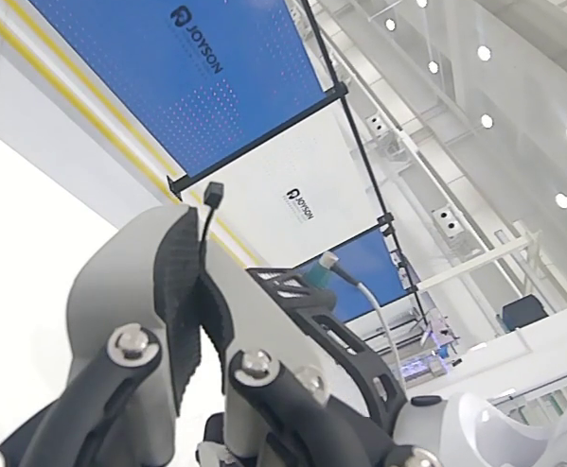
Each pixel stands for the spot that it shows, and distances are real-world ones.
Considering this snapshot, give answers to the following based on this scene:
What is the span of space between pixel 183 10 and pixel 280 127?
905mm

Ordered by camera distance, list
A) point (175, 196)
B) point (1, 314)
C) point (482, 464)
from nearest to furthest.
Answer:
point (482, 464), point (1, 314), point (175, 196)

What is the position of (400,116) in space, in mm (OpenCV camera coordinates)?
(1594, -1617, 6691)

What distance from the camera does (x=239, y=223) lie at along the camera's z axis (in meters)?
3.344

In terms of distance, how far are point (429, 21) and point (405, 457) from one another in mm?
6886

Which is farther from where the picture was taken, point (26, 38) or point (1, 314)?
point (26, 38)

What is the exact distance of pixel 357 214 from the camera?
3641mm

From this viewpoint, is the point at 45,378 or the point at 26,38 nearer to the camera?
the point at 45,378

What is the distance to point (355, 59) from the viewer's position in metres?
6.772

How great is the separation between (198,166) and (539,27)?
13.658ft

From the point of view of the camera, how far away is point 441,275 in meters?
5.526

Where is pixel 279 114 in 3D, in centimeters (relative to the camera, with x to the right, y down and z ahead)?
(-2.3, -68.8, 268.1)

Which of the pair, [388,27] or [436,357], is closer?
[436,357]

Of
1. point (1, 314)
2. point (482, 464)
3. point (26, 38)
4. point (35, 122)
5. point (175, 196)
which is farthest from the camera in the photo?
point (175, 196)

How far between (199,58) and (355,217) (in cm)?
187.4

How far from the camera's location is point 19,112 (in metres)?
1.623

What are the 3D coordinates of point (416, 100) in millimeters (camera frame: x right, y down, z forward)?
(1781, -1819, 6643)

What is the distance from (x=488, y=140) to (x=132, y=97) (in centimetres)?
510.2

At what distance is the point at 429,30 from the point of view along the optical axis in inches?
243.63

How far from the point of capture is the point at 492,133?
605.7 cm

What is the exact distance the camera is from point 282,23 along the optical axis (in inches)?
89.06

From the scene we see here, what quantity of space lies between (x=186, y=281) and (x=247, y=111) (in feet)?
8.465

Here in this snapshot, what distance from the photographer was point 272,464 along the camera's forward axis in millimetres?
83
